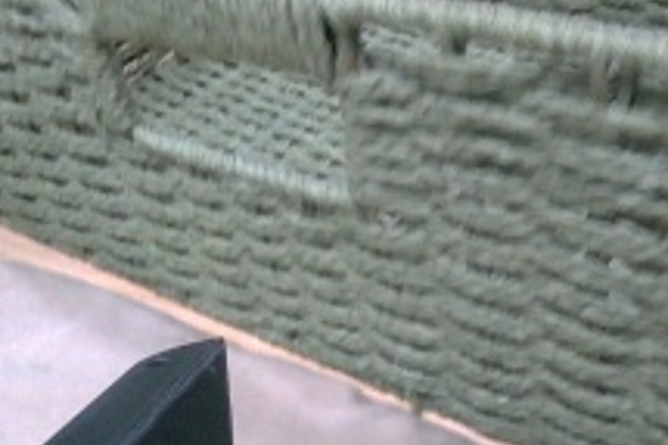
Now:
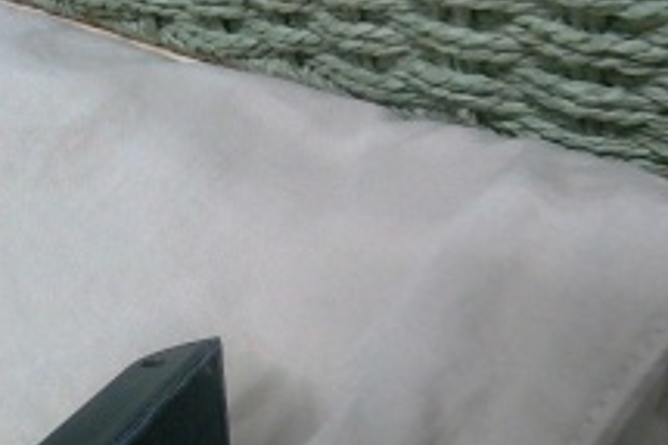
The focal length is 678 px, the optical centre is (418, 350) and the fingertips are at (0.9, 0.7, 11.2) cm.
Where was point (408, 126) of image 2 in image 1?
[370, 409]
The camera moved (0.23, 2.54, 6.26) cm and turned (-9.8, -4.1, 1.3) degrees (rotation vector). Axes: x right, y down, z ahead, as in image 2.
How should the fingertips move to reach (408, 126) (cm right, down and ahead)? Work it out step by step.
In image 1: (370, 409)
Lens distortion: small
Without the rotation = (370, 409) rotated by (9.8, 4.1, -1.3) degrees = (419, 293)
Parallax in y = 293 - 126 = 167 px
Pixels from centre = 293 - 350 = -57 px
Depth = (focal length * move down - pixels from centre * move ahead) / parallax = (678 * 2.54 - (-57) * 6.26) / 167 = (1722.12 - (-356.82)) / 167 = 2078.94 / 167 = 12.4 cm
Right of the camera = (x - centre x) * depth / focal length = (408 - 418) * 12.4 / 678 = -0.2 cm
Down from the camera = (y - centre y) * depth / focal length = (126 - 350) * 12.4 / 678 = -4.1 cm
Offset = (right, down, depth) - fingertips = (-0.2, -4.1, 12.4) - (0.9, 0.7, 11.2) = (-1.1, -4.8, 1.2) cm
Would the fingertips close on that exact spot? no
